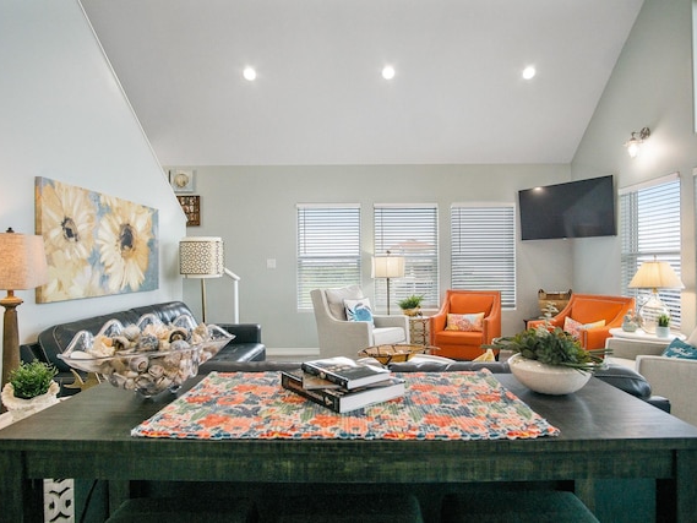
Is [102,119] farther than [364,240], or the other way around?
[364,240]

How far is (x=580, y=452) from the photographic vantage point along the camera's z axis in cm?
92

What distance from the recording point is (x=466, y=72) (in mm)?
4421

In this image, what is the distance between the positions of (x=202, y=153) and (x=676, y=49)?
5007 mm

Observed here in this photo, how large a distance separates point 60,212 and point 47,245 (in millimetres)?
261

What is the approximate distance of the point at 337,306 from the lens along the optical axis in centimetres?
469

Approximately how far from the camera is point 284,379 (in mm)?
1261

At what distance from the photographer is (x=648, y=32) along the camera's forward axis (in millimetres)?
3881

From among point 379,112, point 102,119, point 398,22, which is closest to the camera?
point 102,119

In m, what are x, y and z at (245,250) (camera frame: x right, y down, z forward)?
(-1.34, -0.15, 5.46)

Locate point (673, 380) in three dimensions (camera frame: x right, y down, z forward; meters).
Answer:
(2.12, 0.78, 2.68)

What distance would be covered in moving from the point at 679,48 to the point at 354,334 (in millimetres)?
3894

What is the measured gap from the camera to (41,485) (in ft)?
3.43

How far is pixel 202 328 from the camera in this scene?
4.15ft

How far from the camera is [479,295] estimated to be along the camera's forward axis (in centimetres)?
509

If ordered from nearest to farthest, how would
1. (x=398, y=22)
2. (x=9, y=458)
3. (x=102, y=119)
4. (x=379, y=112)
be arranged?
1. (x=9, y=458)
2. (x=102, y=119)
3. (x=398, y=22)
4. (x=379, y=112)

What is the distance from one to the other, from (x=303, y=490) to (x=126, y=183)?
128 inches

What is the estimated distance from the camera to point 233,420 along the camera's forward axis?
40.9 inches

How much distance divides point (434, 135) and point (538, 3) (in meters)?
1.68

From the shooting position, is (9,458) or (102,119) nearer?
(9,458)

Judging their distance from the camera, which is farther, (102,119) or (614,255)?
(614,255)

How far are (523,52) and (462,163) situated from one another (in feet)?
4.95

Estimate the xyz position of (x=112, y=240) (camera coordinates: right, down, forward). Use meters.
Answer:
(-1.90, -0.17, 3.38)
